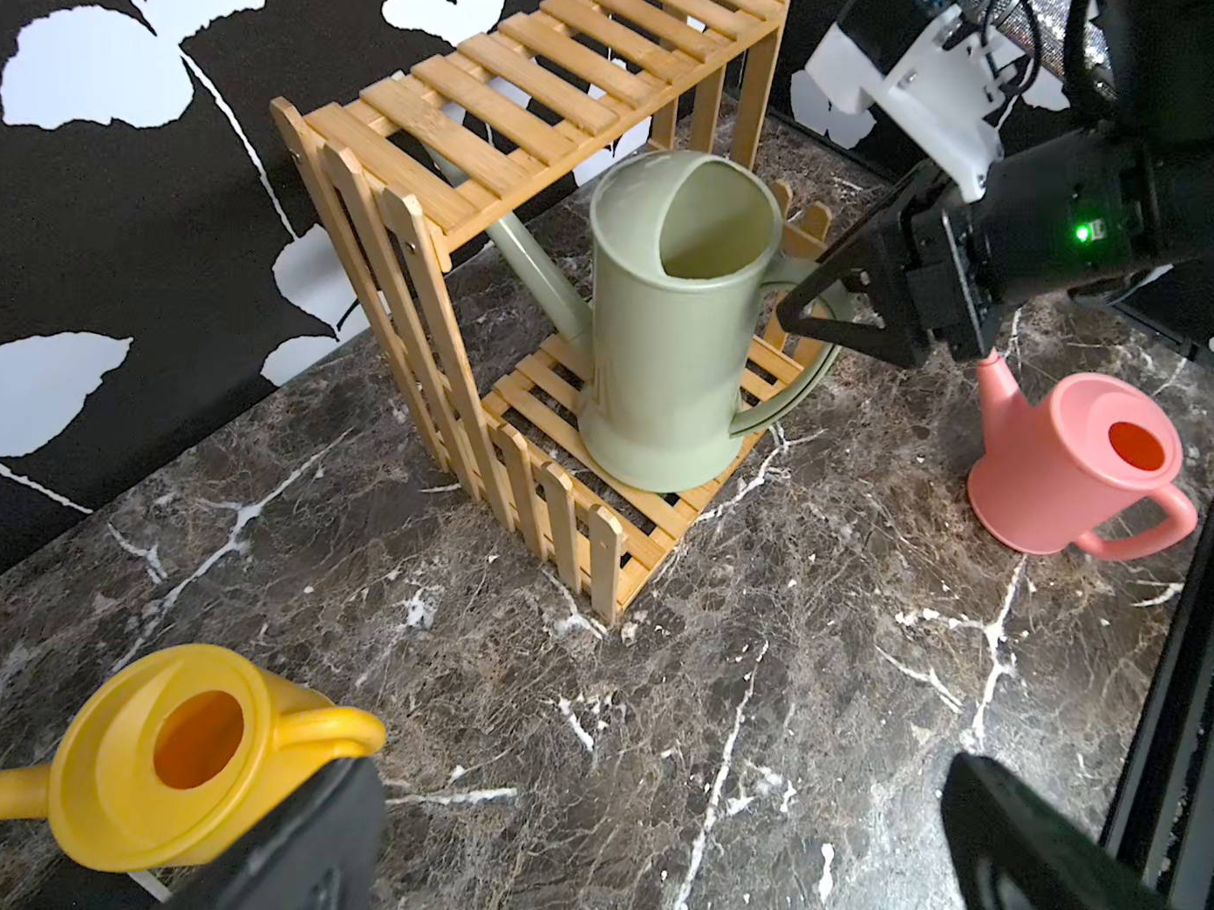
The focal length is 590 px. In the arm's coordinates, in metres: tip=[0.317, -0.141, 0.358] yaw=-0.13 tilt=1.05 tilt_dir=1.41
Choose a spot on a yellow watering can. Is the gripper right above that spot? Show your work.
Yellow watering can: pixel (199, 736)
Spot straight below the gripper: (628, 837)
Gap right in the image ~ -0.225 m
Gap up in the image ~ 0.040 m
Image right, in the arm's axes = (cos(yaw), sin(yaw)) = (cos(-0.13), sin(-0.13)) = (0.992, -0.130)
Image up, in the arm's axes = (-sin(yaw), cos(yaw)) = (0.130, 0.992)
Move = gap right * image right + gap up * image up = -0.225 * (0.992, -0.130) + 0.040 * (0.130, 0.992) = (-0.218, 0.069) m
Goal = tip + move = (0.317, -0.141) + (-0.218, 0.069) = (0.099, -0.072) m
Length of the move = sqrt((-0.218)**2 + 0.069**2) = 0.229 m
Lined up (within 0.02 m)? 0.229 >= 0.02, so no
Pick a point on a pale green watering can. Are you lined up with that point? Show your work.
Pale green watering can: pixel (687, 220)
Spot straight below the gripper: (628, 837)
Gap right in the image ~ 0.027 m
Gap up in the image ~ 0.311 m
Image right, in the arm's axes = (cos(yaw), sin(yaw)) = (cos(-0.13), sin(-0.13)) = (0.992, -0.130)
Image up, in the arm's axes = (-sin(yaw), cos(yaw)) = (0.130, 0.992)
Move = gap right * image right + gap up * image up = 0.027 * (0.992, -0.130) + 0.311 * (0.130, 0.992) = (0.067, 0.305) m
Goal = tip + move = (0.317, -0.141) + (0.067, 0.305) = (0.384, 0.164) m
Length of the move = sqrt(0.067**2 + 0.305**2) = 0.312 m
Lined up (within 0.02 m)? 0.312 >= 0.02, so no
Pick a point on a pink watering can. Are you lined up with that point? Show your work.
Pink watering can: pixel (1083, 452)
Spot straight below the gripper: (628, 837)
Gap right in the image ~ 0.315 m
Gap up in the image ~ 0.214 m
Image right, in the arm's axes = (cos(yaw), sin(yaw)) = (cos(-0.13), sin(-0.13)) = (0.992, -0.130)
Image up, in the arm's axes = (-sin(yaw), cos(yaw)) = (0.130, 0.992)
Move = gap right * image right + gap up * image up = 0.315 * (0.992, -0.130) + 0.214 * (0.130, 0.992) = (0.340, 0.171) m
Goal = tip + move = (0.317, -0.141) + (0.340, 0.171) = (0.657, 0.030) m
Length of the move = sqrt(0.340**2 + 0.171**2) = 0.381 m
Lined up (within 0.02 m)? 0.381 >= 0.02, so no
